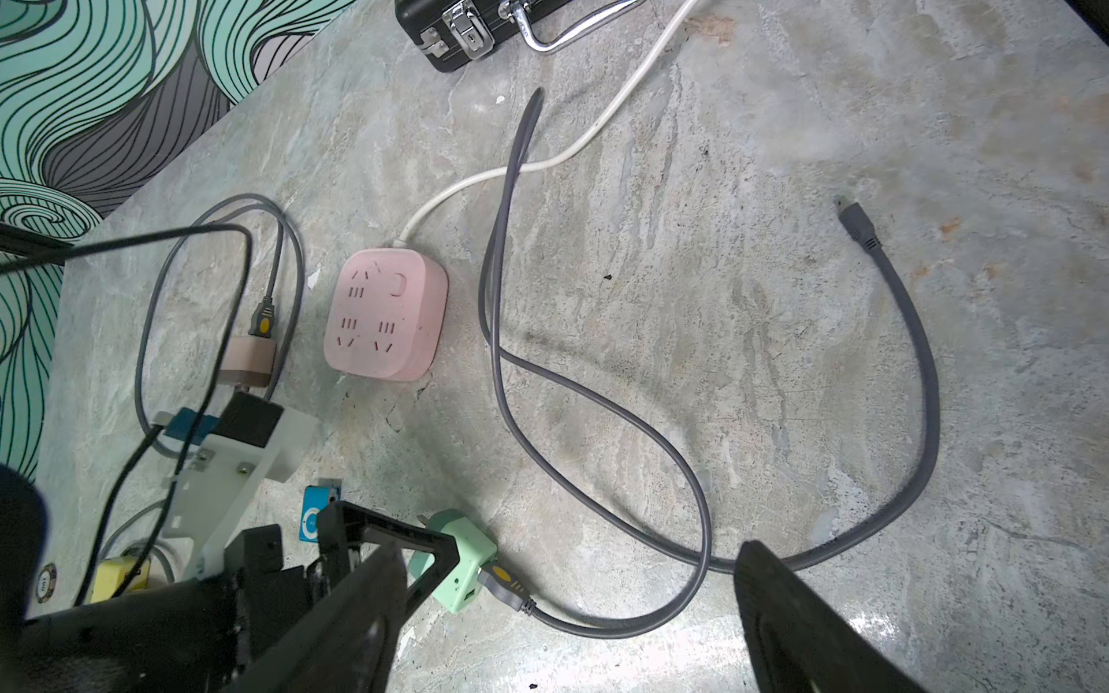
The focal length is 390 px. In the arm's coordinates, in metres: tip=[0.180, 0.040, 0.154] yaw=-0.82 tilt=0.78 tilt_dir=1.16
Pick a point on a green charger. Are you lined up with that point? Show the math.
Green charger: pixel (456, 590)
Spot straight below the gripper: (660, 493)
Gap right in the image ≈ -0.127 m
Gap up in the image ≈ -0.059 m
Image right, in the arm's axes = (cos(yaw), sin(yaw)) = (cos(-0.82), sin(-0.82)) = (0.682, -0.731)
Image up, in the arm's axes = (-sin(yaw), cos(yaw)) = (0.731, 0.682)
Move = gap right × image right + gap up × image up = -0.127 × (0.682, -0.731) + (-0.059) × (0.731, 0.682) = (-0.130, 0.053) m
Goal = tip + move = (0.180, 0.040) + (-0.130, 0.053) = (0.050, 0.093) m
Length of the move = √((-0.130)² + 0.053²) = 0.140 m
Lined up (within 0.02 m)? 0.140 ≥ 0.02, so no
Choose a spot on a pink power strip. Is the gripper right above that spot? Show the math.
Pink power strip: pixel (383, 330)
Spot straight below the gripper: (660, 493)
Gap right in the image ≈ -0.205 m
Gap up in the image ≈ 0.106 m
Image right, in the arm's axes = (cos(yaw), sin(yaw)) = (cos(-0.82), sin(-0.82)) = (0.682, -0.731)
Image up, in the arm's axes = (-sin(yaw), cos(yaw)) = (0.731, 0.682)
Move = gap right × image right + gap up × image up = -0.205 × (0.682, -0.731) + 0.106 × (0.731, 0.682) = (-0.062, 0.222) m
Goal = tip + move = (0.180, 0.040) + (-0.062, 0.222) = (0.118, 0.262) m
Length of the move = √((-0.062)² + 0.222²) = 0.230 m
Lined up (within 0.02 m)? 0.230 ≥ 0.02, so no
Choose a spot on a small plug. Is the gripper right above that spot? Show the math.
Small plug: pixel (856, 222)
Spot straight below the gripper: (660, 493)
Gap right in the image ≈ 0.115 m
Gap up in the image ≈ 0.141 m
Image right, in the arm's axes = (cos(yaw), sin(yaw)) = (cos(-0.82), sin(-0.82)) = (0.682, -0.731)
Image up, in the arm's axes = (-sin(yaw), cos(yaw)) = (0.731, 0.682)
Move = gap right × image right + gap up × image up = 0.115 × (0.682, -0.731) + 0.141 × (0.731, 0.682) = (0.182, 0.012) m
Goal = tip + move = (0.180, 0.040) + (0.182, 0.012) = (0.362, 0.052) m
Length of the move = √(0.182² + 0.012²) = 0.182 m
Lined up (within 0.02 m)? 0.182 ≥ 0.02, so no
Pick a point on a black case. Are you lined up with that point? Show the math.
Black case: pixel (433, 22)
Spot straight below the gripper: (660, 493)
Gap right in the image ≈ -0.166 m
Gap up in the image ≈ 0.349 m
Image right, in the arm's axes = (cos(yaw), sin(yaw)) = (cos(-0.82), sin(-0.82)) = (0.682, -0.731)
Image up, in the arm's axes = (-sin(yaw), cos(yaw)) = (0.731, 0.682)
Move = gap right × image right + gap up × image up = -0.166 × (0.682, -0.731) + 0.349 × (0.731, 0.682) = (0.142, 0.359) m
Goal = tip + move = (0.180, 0.040) + (0.142, 0.359) = (0.322, 0.399) m
Length of the move = √(0.142² + 0.359²) = 0.386 m
Lined up (within 0.02 m)? 0.386 ≥ 0.02, so no
